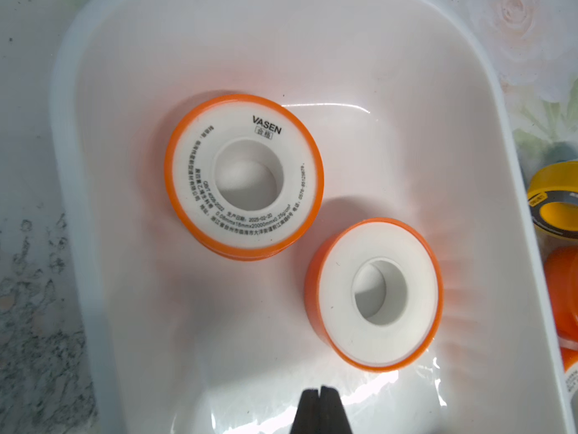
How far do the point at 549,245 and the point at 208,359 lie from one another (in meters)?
0.25

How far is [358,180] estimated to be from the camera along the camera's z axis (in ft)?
0.54

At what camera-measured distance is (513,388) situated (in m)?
0.12

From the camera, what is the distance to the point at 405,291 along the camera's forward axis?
0.452 feet

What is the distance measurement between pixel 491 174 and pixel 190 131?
0.14 metres

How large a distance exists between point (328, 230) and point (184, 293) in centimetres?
8.0

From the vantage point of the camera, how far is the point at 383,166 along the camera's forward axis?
171mm

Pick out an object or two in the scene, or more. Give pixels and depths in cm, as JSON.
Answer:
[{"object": "box", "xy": [274, 43], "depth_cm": 12.1}, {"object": "lettered orange roll", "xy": [576, 377], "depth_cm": 16.2}, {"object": "printed orange roll", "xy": [195, 169], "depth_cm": 12.4}, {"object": "plain orange roll", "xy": [335, 295], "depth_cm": 12.9}]

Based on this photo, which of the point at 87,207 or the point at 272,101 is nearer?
the point at 87,207

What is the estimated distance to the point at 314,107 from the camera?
16.3 cm

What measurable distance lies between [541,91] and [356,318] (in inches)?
9.45

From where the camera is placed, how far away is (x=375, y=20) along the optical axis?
12.0 cm

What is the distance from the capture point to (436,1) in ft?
0.37

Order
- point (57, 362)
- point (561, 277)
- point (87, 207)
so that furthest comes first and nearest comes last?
point (561, 277) > point (57, 362) > point (87, 207)

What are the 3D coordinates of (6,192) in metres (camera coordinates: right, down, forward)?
(-0.122, -0.010, 0.138)

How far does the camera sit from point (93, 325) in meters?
0.08

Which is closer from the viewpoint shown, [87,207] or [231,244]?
[87,207]

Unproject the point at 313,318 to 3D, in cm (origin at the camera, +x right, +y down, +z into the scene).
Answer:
(1.3, 4.9, 13.9)
